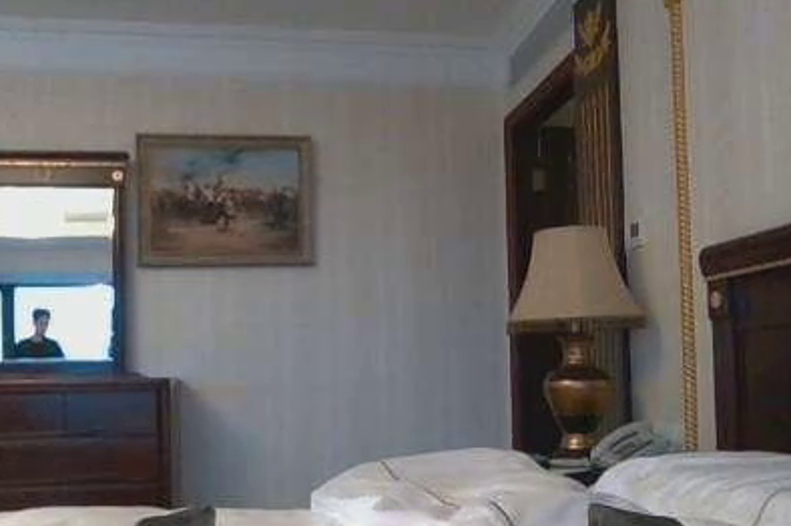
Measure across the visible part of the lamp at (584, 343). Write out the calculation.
Actual size ≈ 59.8 cm
Opposite edges: (545, 229), (607, 409)
Size in the image = √((607 − 545)² + (409 − 229)²) = 190 px
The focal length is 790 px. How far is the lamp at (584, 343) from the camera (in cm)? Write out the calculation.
Distance from the camera = focal length × actual size ÷ size in the image = 790 × 59.8 ÷ 190 = 248.6 cm
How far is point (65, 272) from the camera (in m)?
3.476
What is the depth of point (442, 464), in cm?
160.2
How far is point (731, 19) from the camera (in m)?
2.060
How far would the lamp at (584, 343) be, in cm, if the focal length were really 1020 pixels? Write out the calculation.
Distance from the camera = focal length × actual size ÷ size in the image = 1020 × 59.8 ÷ 190 = 321.0 cm
